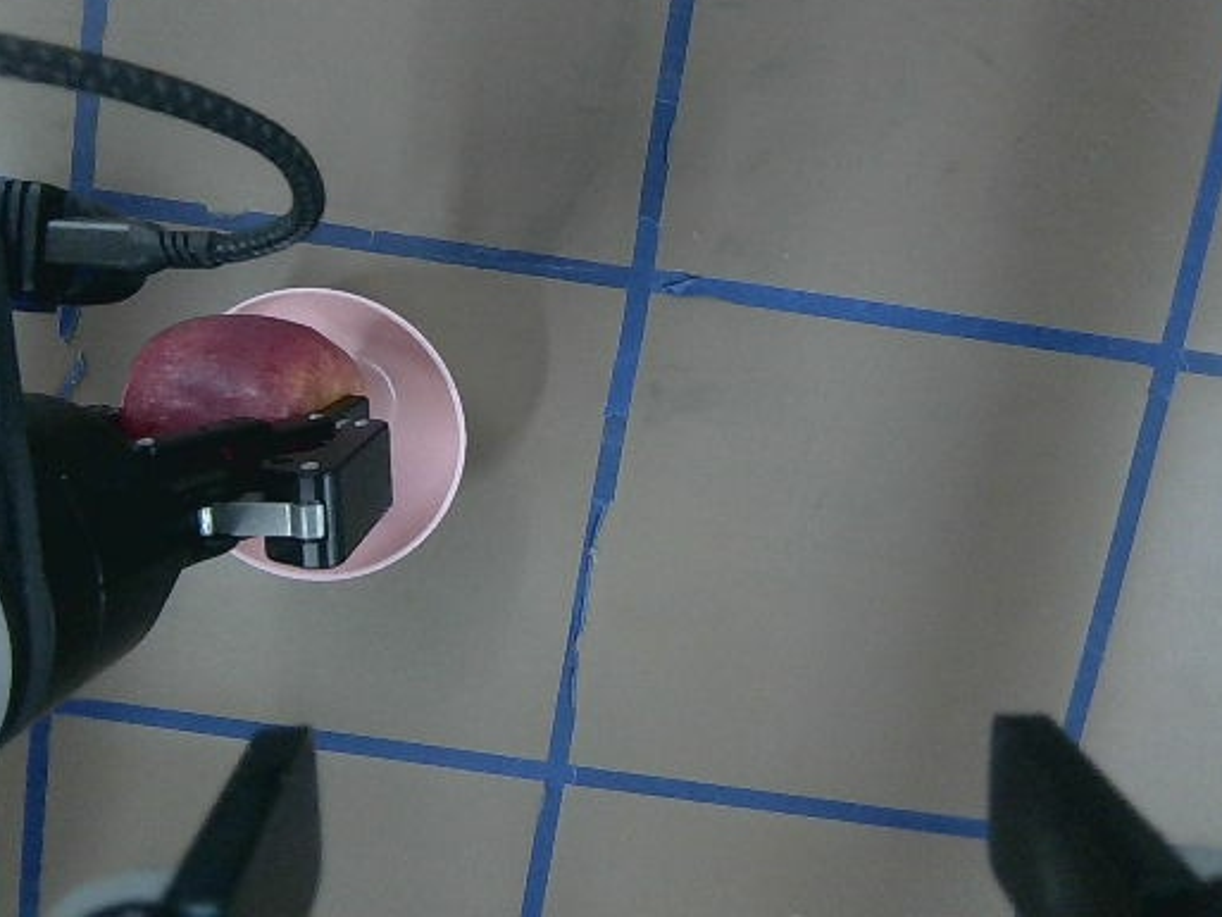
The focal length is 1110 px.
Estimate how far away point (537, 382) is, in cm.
48.6
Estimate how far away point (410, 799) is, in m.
0.524
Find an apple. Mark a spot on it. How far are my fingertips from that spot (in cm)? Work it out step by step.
Where the fingertips would meet: pixel (647, 747), depth ~ 16.0 cm
Apple: pixel (217, 367), depth ~ 34.1 cm
Forward = object depth - fingertip depth = 34.1 - 16.0 = 18.1 cm
Right of the fingertips ~ -11.9 cm
Down from the fingertips ~ -5.2 cm
Straight-line distance = sqrt(forward**2 + right**2 + down**2) = sqrt(18.1**2 + (-11.9)**2 + (-5.2)**2) = 22.3 cm
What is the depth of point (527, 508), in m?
0.497
